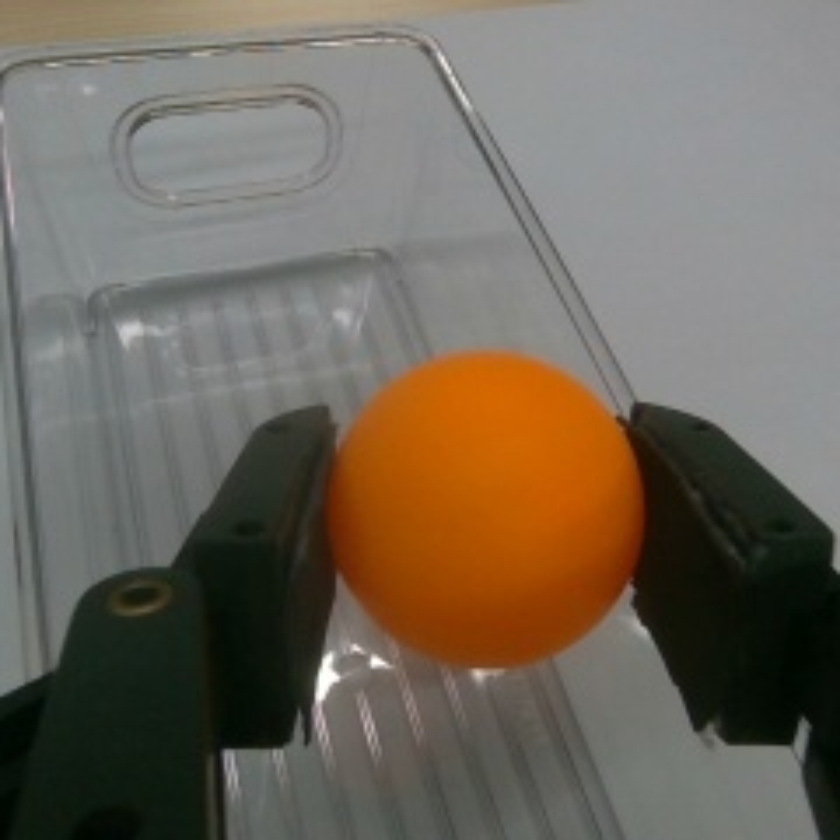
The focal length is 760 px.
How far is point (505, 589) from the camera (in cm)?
7.3
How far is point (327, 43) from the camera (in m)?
0.175
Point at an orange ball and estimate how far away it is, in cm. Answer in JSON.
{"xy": [484, 484], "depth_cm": 7.0}
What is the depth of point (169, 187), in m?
0.201
